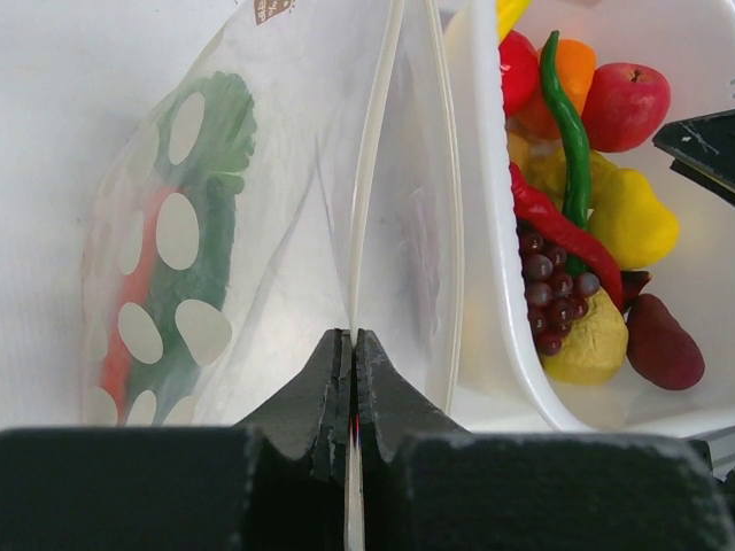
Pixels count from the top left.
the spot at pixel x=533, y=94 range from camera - 16.1 inches
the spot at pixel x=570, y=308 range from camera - 14.5 inches
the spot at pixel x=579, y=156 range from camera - 16.0 inches
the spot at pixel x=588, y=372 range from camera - 15.3 inches
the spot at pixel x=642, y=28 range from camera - 16.8 inches
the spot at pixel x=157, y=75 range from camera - 13.6 inches
